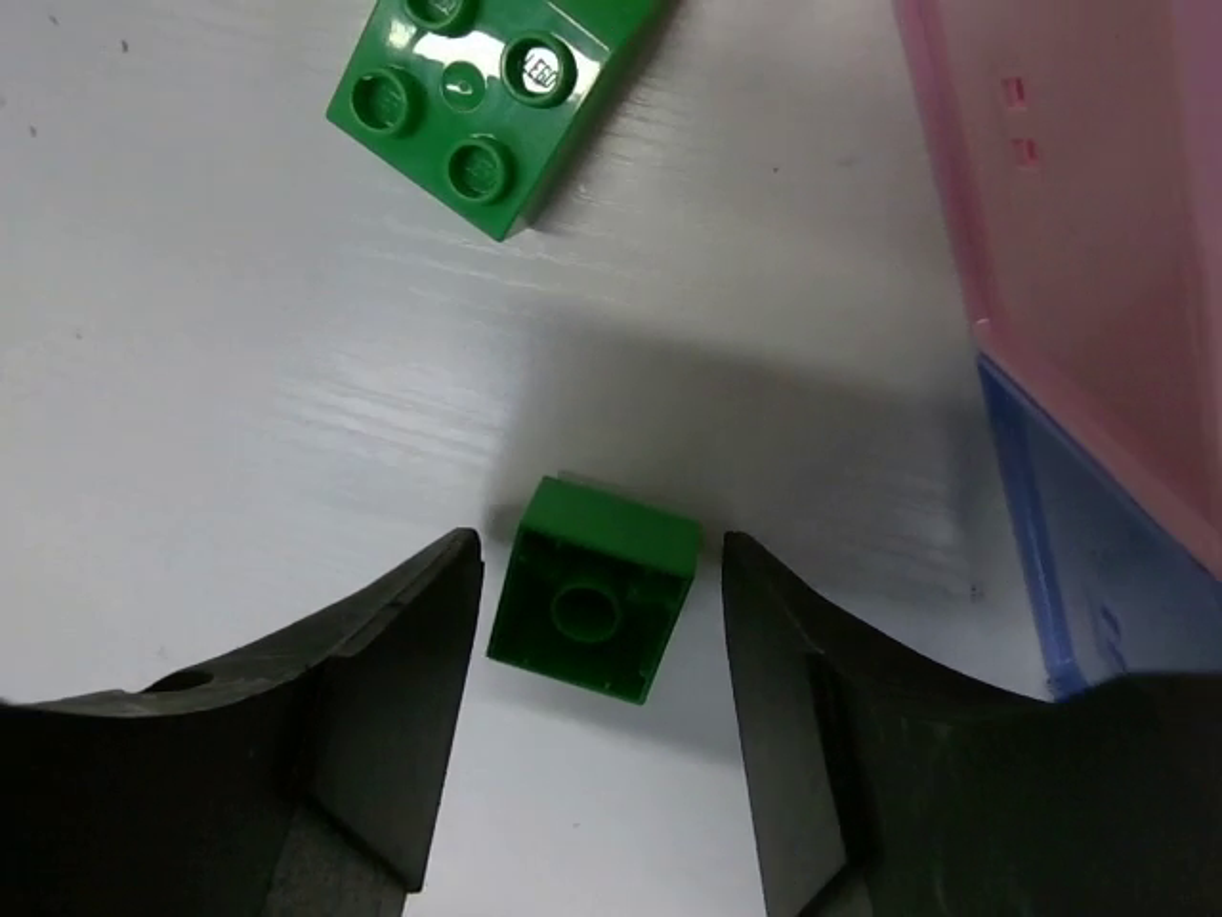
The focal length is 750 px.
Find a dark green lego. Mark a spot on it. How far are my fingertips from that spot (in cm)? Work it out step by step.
Where the fingertips would meet: pixel (598, 549), depth ≈ 14.9 cm
Dark green lego: pixel (600, 574), depth ≈ 13.3 cm
Ahead = object depth - fingertip depth = 13.3 - 14.9 = -1.6 cm
Right of the fingertips ≈ 0.1 cm
Down from the fingertips ≈ 0.2 cm
Distance = √(ahead² + right² + down²) = √((-1.6)² + 0.1² + 0.2²) = 1.6 cm
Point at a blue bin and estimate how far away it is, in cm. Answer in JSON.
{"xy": [1121, 600], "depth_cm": 9.5}
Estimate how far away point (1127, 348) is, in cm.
7.0
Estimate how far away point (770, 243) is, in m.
0.126
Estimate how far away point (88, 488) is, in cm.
16.4
